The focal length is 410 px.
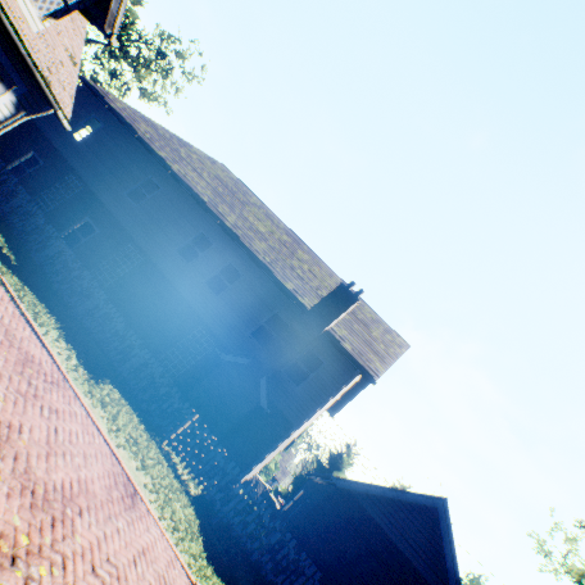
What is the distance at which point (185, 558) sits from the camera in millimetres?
7541

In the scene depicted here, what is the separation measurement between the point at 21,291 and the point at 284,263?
11.6 m

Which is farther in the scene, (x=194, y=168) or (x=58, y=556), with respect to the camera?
(x=194, y=168)

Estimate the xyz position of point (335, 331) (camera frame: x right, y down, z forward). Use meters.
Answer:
(1.68, 1.64, 16.76)

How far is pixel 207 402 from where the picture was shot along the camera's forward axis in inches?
575

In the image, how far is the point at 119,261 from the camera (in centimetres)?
1737

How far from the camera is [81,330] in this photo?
465 inches

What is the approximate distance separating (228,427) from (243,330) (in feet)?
12.9

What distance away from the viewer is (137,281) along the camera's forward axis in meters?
17.0

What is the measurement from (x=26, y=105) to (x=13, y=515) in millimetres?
10167

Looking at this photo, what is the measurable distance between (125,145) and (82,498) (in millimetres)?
18580

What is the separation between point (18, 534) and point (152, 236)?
15642 millimetres

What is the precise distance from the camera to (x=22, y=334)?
7.46 meters

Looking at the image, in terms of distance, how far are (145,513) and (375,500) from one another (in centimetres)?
967

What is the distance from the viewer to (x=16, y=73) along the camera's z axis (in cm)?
942

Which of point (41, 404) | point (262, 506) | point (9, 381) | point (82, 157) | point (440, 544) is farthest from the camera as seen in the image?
point (82, 157)

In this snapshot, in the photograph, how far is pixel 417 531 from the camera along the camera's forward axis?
1388 cm

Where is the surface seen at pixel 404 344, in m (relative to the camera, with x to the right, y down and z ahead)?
(5.70, 2.76, 21.61)

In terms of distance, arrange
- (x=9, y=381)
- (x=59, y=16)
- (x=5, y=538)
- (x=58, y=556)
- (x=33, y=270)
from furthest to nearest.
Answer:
(x=33, y=270) → (x=59, y=16) → (x=9, y=381) → (x=58, y=556) → (x=5, y=538)

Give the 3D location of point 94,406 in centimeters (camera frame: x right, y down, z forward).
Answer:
(-426, 245, 835)

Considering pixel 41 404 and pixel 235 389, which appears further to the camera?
pixel 235 389

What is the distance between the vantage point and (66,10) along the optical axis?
9532 mm

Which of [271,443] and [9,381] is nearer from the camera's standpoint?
[9,381]
